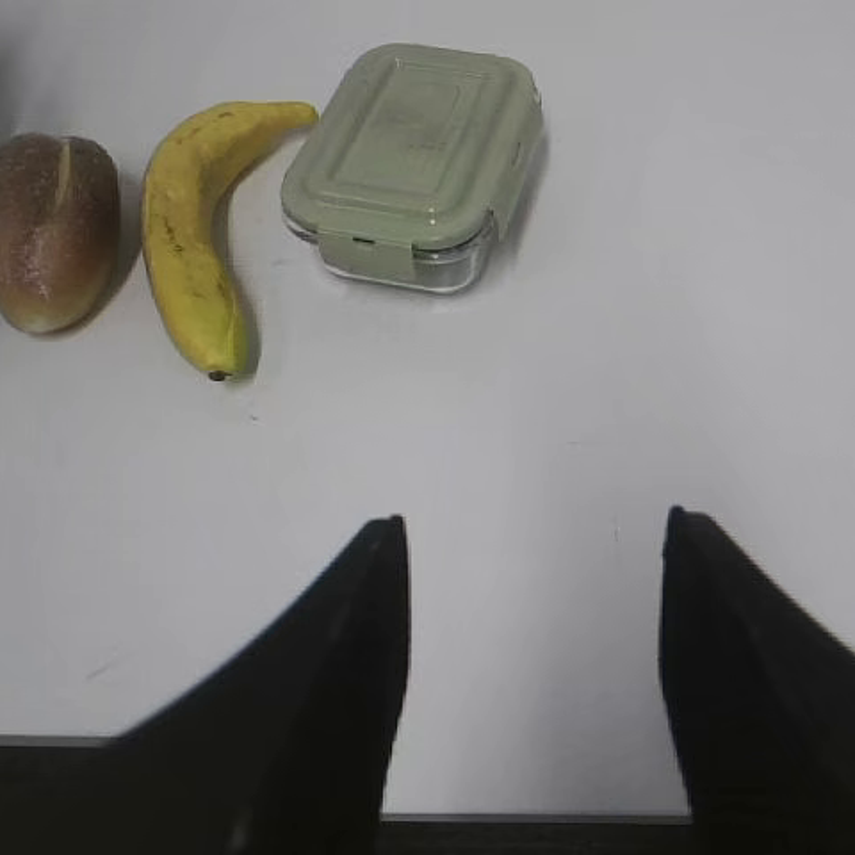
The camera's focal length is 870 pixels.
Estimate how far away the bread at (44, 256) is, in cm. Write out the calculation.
True size ≈ 9.9 cm
Endpoints: (44, 134), (44, 333)
Size in pixels = 333 - 134 = 199 px
Depth = focal length * true size / size in pixels = 870 * 9.9 / 199 = 43.3 cm
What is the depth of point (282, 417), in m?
0.412
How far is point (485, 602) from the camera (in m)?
0.360
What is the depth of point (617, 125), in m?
0.536
